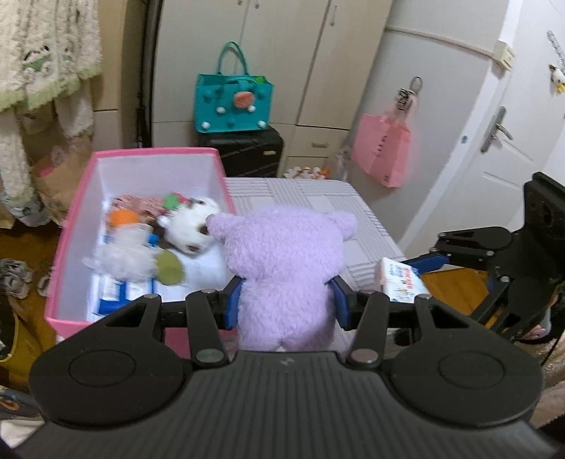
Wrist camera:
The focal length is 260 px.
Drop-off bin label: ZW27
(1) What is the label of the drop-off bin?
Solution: The drop-off bin label is ZW27.
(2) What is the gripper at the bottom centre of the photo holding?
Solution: A purple plush toy
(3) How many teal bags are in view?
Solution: One
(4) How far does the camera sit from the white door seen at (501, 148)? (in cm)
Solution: Approximately 84.6 cm.
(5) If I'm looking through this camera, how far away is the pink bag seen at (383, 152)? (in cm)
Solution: Approximately 109.1 cm.
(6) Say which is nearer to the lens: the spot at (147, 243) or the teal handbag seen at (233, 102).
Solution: The spot at (147, 243).
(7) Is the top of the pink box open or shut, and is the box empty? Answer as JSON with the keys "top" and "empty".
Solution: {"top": "open", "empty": false}
